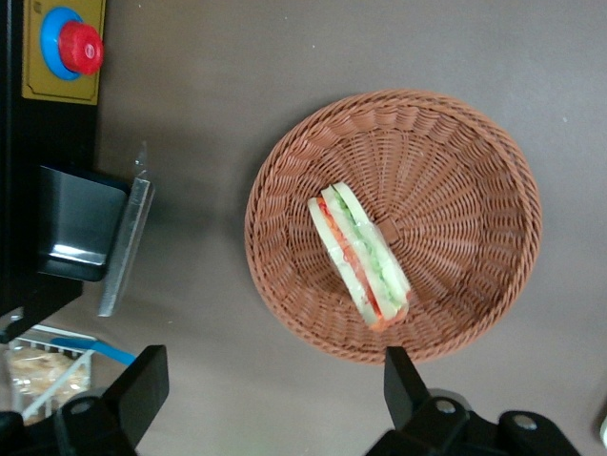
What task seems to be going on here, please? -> Picking or placing food
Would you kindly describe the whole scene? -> A round, brown woven basket holding a sandwich sits on a plain grey surface. On the left there is a dark piece of equipment with a colourful button, and below it a white rack holding something in clear wrapping. Black gripper parts reach in from the bottom edge.
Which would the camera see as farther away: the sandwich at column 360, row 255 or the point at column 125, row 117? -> The point at column 125, row 117.
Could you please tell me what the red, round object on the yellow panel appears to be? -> It appears to be a red push button with a blue ring around its base.
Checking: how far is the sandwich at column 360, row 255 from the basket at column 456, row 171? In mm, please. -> 143 mm.
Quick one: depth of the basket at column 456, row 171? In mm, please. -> 384 mm.
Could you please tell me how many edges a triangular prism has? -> A triangular prism has nine edges.
